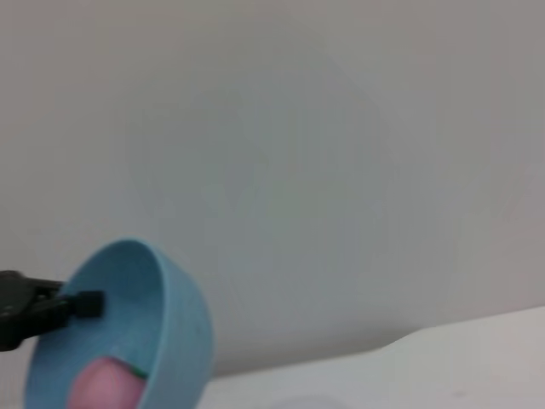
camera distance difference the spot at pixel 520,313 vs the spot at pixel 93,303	0.094m
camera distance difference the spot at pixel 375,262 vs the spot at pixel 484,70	0.091m
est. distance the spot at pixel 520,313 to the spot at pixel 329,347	0.186m
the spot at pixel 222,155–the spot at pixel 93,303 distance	0.181m
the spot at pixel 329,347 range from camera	0.539m
